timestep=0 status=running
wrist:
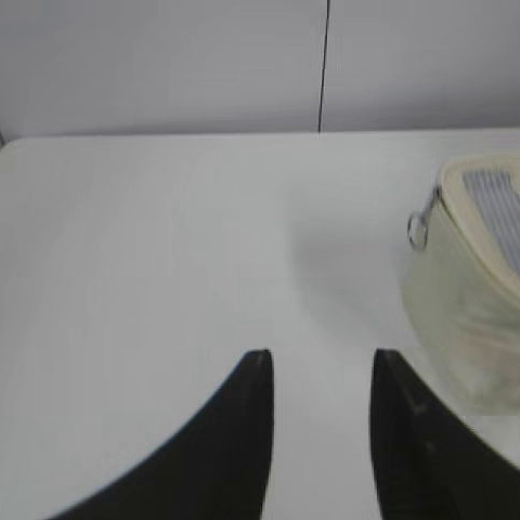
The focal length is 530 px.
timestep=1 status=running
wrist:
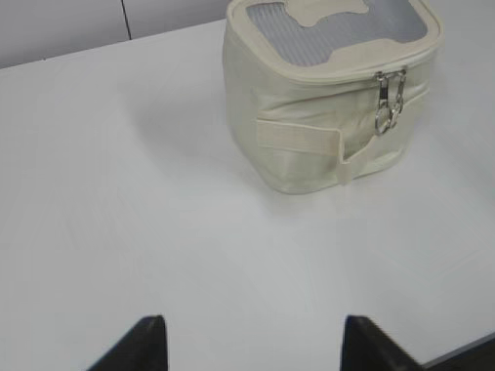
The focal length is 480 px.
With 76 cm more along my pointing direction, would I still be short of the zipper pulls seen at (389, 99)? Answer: No
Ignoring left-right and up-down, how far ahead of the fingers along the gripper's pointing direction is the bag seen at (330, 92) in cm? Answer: 28.6
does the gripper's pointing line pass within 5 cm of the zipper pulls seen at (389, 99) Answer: No
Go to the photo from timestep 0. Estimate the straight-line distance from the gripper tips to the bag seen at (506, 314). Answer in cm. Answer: 25.1
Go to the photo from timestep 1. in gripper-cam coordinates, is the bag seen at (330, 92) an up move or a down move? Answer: up
